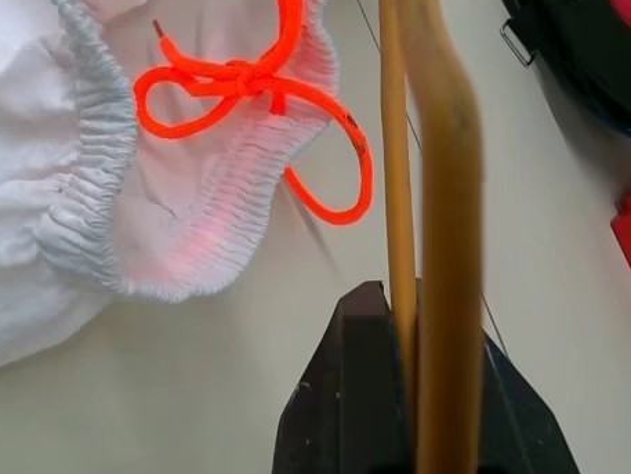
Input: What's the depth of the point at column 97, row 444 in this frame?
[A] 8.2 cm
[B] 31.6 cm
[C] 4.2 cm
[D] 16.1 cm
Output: D
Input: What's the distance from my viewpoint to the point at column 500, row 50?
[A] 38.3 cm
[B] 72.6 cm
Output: A
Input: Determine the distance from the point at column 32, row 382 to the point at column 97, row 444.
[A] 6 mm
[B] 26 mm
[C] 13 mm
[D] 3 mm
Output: B
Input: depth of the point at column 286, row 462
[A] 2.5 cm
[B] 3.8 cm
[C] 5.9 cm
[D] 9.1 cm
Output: C
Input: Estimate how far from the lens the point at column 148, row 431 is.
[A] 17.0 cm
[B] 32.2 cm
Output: A
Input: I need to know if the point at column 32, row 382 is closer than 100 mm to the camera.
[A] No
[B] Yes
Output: A
